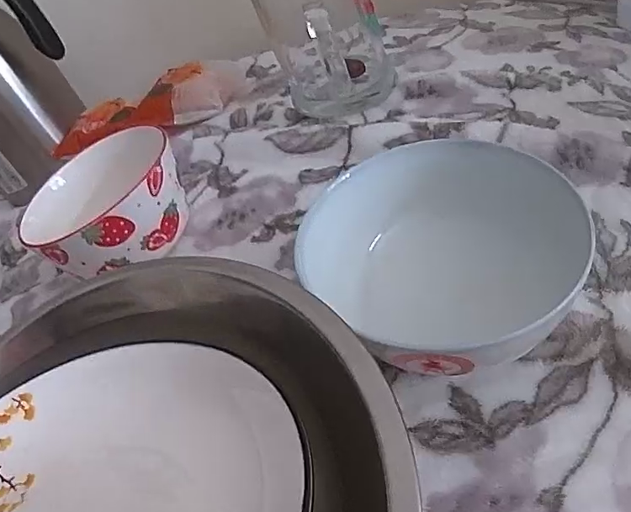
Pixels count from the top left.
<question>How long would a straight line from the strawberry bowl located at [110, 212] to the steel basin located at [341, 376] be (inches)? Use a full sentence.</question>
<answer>The actual distance between the strawberry bowl located at [110, 212] and the steel basin located at [341, 376] is close to 7.0 in.</answer>
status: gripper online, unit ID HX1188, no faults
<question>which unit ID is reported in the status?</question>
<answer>The reported unit ID is HX1188.</answer>
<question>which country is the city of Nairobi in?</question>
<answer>Nairobi is in Kenya.</answer>
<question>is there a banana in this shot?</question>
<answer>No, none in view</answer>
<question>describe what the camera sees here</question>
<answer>Bowls, a metal basin holding a white dish, a glass mug and an orange packet sit on a fuzzy floral cloth, with a silver container at the left edge.</answer>
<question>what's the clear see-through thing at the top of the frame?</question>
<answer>A glass mug</answer>
